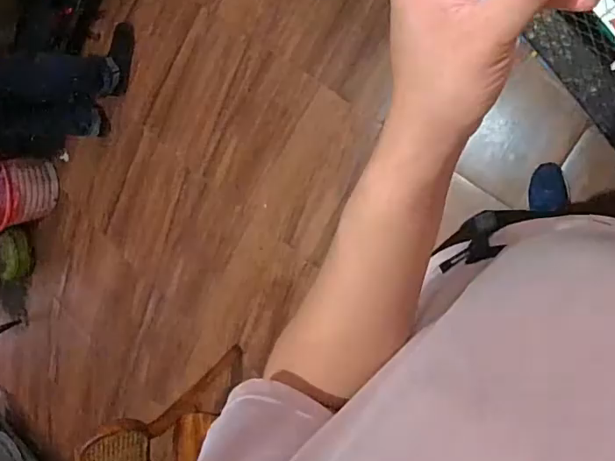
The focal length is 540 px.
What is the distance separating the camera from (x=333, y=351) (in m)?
0.352

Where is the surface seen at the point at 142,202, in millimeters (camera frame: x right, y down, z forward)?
(-612, -90, 1902)

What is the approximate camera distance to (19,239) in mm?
2166

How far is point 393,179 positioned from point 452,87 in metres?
0.059

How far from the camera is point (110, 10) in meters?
1.811

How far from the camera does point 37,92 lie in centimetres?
193.5

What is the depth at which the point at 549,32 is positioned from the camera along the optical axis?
2.054 feet

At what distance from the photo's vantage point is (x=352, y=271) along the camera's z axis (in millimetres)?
315

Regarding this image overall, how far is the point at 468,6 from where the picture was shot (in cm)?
22.1

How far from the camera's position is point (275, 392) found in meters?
0.346

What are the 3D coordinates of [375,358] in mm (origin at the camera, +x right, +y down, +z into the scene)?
(43, 86, 356)

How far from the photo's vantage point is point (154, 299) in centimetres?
197.3

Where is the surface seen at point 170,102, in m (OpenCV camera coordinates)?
(-0.497, -0.422, 1.808)
